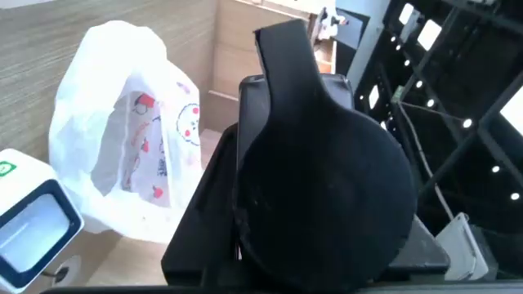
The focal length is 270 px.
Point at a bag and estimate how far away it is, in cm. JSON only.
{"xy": [124, 139], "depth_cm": 47.8}
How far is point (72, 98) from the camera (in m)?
0.304
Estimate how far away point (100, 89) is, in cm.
30.5
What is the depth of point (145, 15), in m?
0.410
